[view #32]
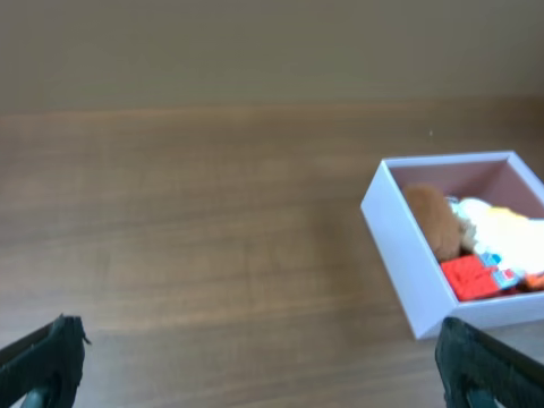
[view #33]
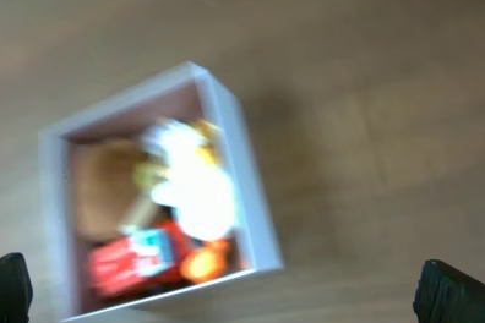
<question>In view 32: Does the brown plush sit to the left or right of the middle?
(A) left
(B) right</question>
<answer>(B)</answer>
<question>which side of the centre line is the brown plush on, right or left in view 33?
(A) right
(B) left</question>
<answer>(B)</answer>
